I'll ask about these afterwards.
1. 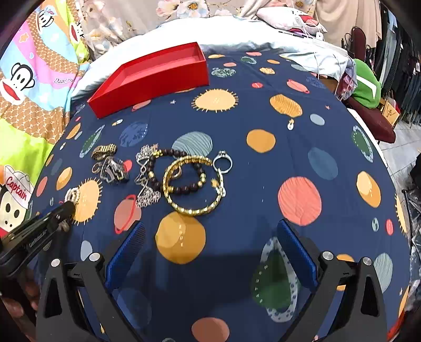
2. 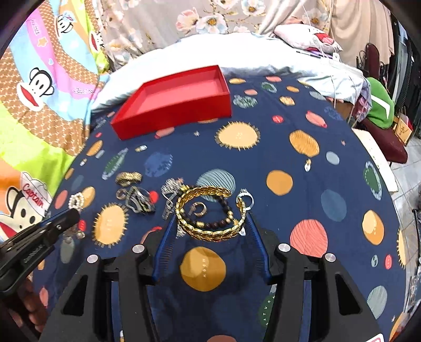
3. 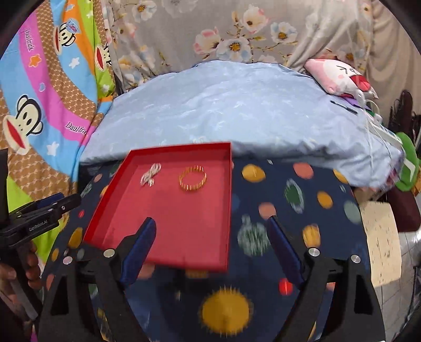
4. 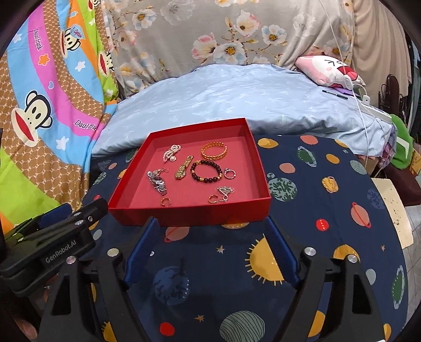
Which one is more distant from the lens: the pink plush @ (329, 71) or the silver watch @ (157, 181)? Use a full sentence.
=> Of the pink plush @ (329, 71) and the silver watch @ (157, 181), the one sitting further away is the pink plush.
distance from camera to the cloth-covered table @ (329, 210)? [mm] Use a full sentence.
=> Measured from the camera, the cloth-covered table @ (329, 210) is 200 mm away.
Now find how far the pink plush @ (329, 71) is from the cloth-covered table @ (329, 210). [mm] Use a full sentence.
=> Taking depth into account, the cloth-covered table @ (329, 210) and the pink plush @ (329, 71) are 862 mm apart.
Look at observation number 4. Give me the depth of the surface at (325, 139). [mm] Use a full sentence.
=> The distance from the camera to the surface at (325, 139) comes out to 338 mm.
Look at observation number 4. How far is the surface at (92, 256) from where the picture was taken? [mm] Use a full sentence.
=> The distance from the camera to the surface at (92, 256) comes out to 201 mm.
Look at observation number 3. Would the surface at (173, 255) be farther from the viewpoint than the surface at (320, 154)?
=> no
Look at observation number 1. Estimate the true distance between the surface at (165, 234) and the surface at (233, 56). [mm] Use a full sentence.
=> The surface at (165, 234) and the surface at (233, 56) sit about 451 mm from each other.
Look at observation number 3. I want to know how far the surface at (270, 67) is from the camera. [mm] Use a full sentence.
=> From the lens, the surface at (270, 67) is about 790 mm away.
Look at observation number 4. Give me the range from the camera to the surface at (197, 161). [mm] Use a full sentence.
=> The surface at (197, 161) appears at a camera distance of 333 mm.
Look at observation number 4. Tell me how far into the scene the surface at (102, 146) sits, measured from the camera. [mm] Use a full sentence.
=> The z-distance from the camera to the surface at (102, 146) is 427 mm.
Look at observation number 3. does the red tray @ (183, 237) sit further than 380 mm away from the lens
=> no
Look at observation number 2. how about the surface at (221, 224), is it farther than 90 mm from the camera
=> yes
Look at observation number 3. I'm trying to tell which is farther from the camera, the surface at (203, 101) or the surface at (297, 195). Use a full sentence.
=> For the surface at (203, 101) versus the surface at (297, 195), the deeper object is the surface at (203, 101).
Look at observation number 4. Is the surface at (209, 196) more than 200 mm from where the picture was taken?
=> yes
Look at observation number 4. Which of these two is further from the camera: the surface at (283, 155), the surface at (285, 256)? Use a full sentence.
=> When the surface at (283, 155) and the surface at (285, 256) are compared by camera distance, the farther is the surface at (283, 155).
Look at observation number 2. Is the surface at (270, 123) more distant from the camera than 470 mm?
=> no
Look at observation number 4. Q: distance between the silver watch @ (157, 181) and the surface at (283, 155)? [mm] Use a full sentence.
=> As the crow flies, the silver watch @ (157, 181) to the surface at (283, 155) is 256 mm.
